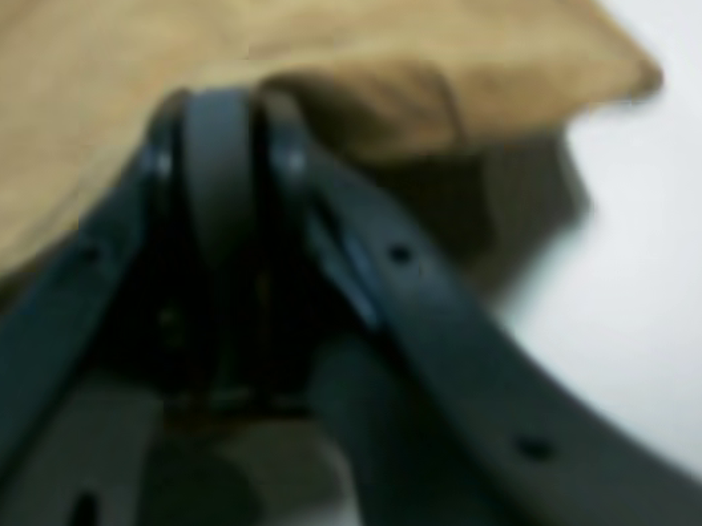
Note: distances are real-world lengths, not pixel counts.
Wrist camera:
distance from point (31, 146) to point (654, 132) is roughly 8.3 in
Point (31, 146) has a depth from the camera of 10.0 in.
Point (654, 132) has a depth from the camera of 9.4 in.
